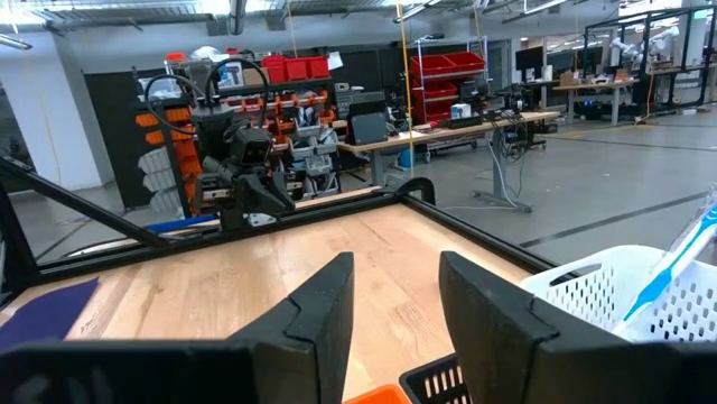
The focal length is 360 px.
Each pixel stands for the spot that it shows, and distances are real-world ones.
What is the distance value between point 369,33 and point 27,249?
527.8 cm

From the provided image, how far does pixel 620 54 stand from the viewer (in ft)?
16.399

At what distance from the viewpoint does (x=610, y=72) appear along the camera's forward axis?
5.107m

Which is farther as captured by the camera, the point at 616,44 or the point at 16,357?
the point at 616,44

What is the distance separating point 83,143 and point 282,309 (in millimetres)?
5879

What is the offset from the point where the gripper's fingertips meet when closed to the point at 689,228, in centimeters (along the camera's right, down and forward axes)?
(26.6, 0.2, 19.2)

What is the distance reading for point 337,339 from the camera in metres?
0.074

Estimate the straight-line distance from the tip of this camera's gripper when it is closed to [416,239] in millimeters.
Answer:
521

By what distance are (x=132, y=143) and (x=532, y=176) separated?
4406 mm

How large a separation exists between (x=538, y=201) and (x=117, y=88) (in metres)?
4.499

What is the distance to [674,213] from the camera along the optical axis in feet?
8.337

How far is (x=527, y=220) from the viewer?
9.120ft

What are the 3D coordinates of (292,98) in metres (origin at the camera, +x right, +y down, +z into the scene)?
(-0.422, -0.661, 2.273)

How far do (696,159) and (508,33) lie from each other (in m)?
2.908

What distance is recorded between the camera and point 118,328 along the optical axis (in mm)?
466

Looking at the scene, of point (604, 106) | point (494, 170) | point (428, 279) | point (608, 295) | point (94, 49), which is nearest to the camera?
point (608, 295)

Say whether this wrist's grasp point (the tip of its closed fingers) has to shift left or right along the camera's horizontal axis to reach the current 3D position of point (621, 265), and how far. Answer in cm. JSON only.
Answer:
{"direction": "right", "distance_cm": 22.6}

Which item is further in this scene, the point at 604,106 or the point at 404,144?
the point at 604,106

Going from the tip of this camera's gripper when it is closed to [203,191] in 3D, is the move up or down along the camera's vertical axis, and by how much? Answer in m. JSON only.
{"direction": "up", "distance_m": 0.035}

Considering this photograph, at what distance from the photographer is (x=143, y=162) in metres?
2.532

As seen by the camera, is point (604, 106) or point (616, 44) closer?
point (616, 44)

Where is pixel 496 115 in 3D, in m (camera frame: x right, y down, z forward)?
(1.058, -0.684, 2.790)

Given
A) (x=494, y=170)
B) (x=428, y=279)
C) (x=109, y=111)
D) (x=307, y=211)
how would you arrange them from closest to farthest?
(x=428, y=279) → (x=307, y=211) → (x=494, y=170) → (x=109, y=111)

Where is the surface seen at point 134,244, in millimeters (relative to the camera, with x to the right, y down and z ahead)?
(-442, 79, 705)

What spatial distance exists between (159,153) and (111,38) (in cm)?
334.0

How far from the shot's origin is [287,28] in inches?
197.69

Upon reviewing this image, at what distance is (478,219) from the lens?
2931 millimetres
